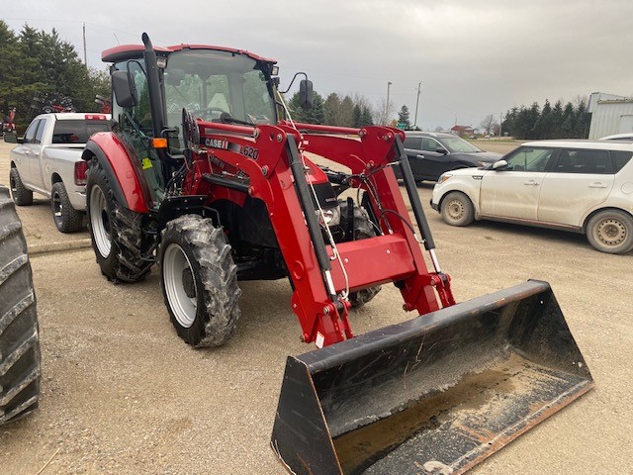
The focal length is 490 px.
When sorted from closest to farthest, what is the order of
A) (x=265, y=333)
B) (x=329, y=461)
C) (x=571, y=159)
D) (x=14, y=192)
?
(x=329, y=461) → (x=265, y=333) → (x=571, y=159) → (x=14, y=192)

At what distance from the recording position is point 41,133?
327 inches

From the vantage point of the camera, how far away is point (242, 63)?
16.4 ft

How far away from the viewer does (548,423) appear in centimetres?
309

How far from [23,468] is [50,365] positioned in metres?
1.12

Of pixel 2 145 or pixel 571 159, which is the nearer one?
pixel 571 159

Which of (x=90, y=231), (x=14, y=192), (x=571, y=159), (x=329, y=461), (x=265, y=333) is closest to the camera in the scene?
(x=329, y=461)

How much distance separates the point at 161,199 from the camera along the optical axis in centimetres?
462

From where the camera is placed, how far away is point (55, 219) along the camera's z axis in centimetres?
777

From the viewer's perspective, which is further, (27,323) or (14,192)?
(14,192)

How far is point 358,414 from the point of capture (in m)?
2.82

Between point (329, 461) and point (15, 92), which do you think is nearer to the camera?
point (329, 461)

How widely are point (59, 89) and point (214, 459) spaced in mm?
44835

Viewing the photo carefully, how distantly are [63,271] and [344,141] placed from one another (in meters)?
3.79

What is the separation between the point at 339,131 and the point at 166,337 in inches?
92.8

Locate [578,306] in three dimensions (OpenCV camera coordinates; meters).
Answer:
(2.82, 0.74, 5.28)

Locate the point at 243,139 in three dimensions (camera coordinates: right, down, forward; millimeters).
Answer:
(-547, -741, 3688)

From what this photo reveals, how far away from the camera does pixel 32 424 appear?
2.92 metres

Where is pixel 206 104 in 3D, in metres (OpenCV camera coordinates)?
(-1.06, -1.28, 4.70)

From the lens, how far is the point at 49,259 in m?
6.23

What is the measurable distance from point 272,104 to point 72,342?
9.85 feet

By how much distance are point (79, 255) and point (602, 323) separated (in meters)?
6.20

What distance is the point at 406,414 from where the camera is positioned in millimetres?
2945
